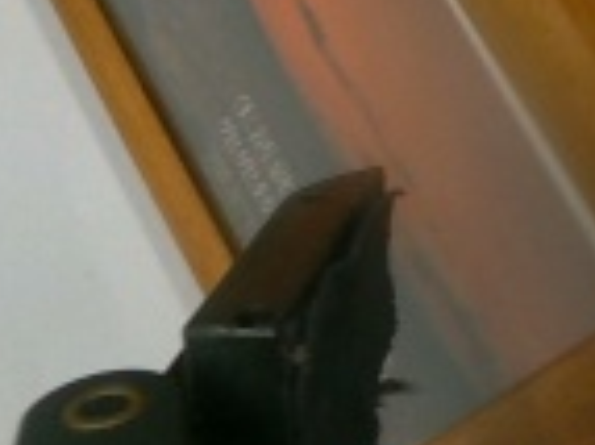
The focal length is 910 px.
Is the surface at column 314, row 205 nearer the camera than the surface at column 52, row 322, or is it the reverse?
the surface at column 314, row 205

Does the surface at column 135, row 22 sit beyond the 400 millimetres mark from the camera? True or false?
false

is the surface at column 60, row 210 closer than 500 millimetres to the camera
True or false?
true

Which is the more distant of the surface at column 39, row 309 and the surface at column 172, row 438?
the surface at column 39, row 309

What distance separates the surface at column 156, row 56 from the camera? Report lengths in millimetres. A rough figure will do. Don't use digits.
one hundred ninety-seven millimetres

